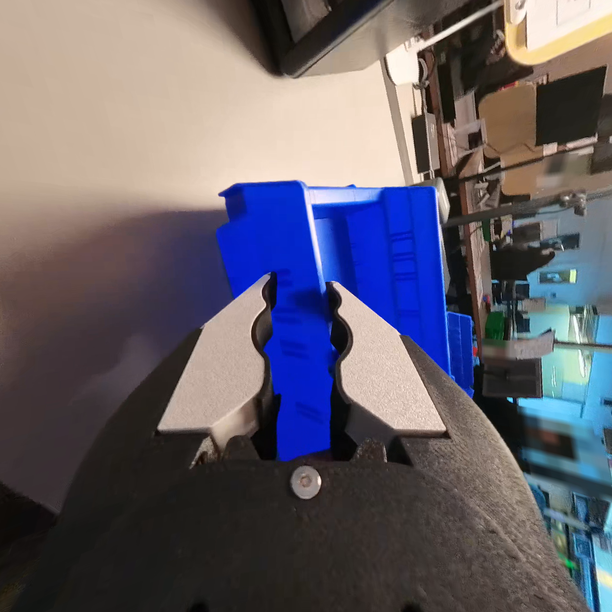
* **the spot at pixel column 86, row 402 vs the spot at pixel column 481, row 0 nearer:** spot at pixel column 86, row 402
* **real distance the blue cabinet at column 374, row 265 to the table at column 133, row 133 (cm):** 24
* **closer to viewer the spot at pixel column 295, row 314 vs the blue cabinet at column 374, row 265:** spot at pixel column 295, row 314
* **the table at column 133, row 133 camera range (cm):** 15
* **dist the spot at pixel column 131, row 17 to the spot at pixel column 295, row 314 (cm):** 20
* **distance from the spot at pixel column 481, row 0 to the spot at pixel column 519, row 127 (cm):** 62
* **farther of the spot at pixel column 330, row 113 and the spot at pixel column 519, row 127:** spot at pixel column 519, row 127
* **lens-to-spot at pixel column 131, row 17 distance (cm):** 15
